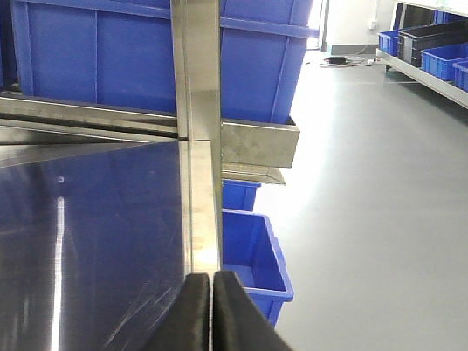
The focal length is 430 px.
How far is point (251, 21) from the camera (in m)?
0.657
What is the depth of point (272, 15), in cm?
66.5
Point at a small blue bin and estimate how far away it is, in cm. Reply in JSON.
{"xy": [254, 263], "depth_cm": 123.7}
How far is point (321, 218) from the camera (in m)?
1.950
